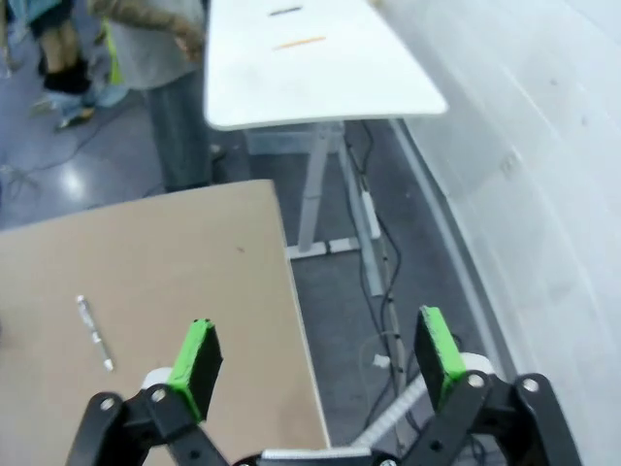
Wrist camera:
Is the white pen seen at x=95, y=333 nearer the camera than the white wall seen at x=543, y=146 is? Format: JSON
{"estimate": true}
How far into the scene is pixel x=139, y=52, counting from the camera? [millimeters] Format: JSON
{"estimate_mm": 877}
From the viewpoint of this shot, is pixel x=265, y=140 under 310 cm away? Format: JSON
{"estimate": true}
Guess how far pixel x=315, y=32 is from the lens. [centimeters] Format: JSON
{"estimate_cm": 96.8}
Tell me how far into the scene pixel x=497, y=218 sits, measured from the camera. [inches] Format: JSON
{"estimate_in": 52.8}
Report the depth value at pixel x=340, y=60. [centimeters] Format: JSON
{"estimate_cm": 89.5}
